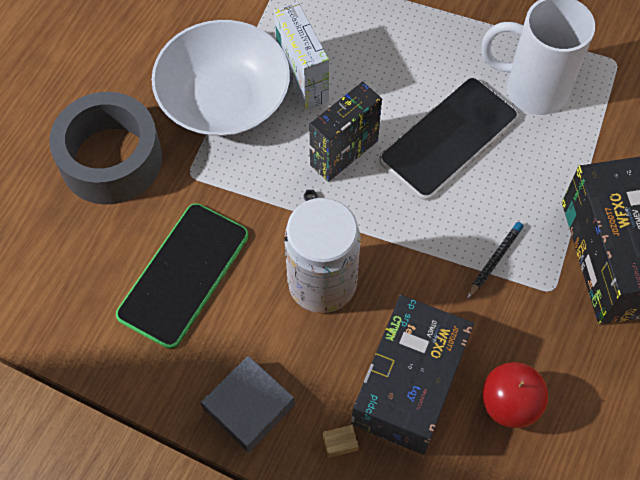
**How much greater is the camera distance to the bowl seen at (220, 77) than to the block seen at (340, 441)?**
18.3 centimeters

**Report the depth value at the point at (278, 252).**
101.7 centimeters

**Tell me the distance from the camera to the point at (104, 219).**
103.4 centimeters

